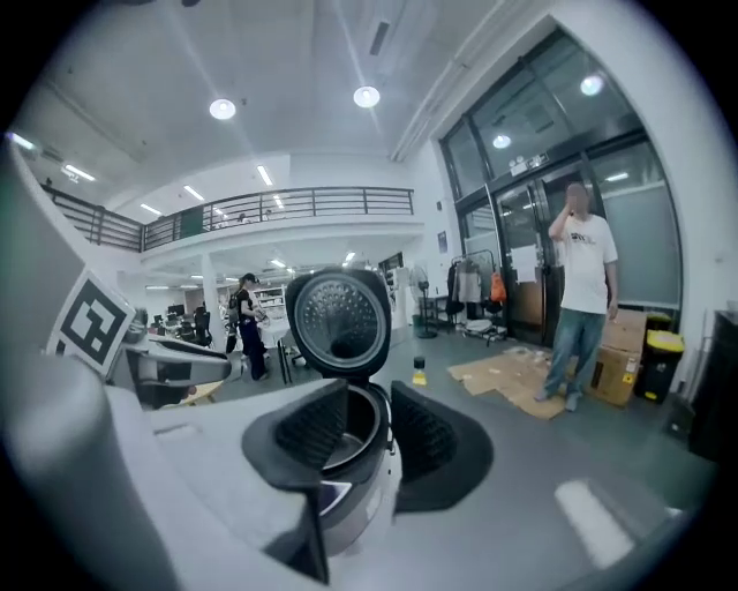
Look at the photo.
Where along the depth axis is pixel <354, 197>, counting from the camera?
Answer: 12.9 ft.
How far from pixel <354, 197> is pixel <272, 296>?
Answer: 12.1 ft.
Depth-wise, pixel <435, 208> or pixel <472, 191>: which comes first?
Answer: Pixel <472, 191>.
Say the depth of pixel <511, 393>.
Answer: 4.2 ft.
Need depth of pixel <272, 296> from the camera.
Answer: 16.2 ft.
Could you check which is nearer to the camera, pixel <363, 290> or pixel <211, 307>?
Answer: Pixel <363, 290>.
